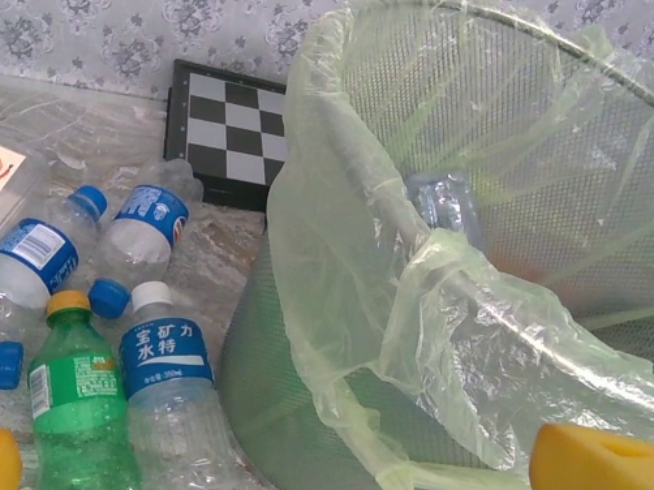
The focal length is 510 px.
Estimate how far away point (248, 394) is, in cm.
34.3
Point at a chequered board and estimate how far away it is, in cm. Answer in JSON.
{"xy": [226, 116], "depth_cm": 55.7}
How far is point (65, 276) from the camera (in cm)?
39.3
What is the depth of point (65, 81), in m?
0.587
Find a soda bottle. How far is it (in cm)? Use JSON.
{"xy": [90, 475], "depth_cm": 29.8}
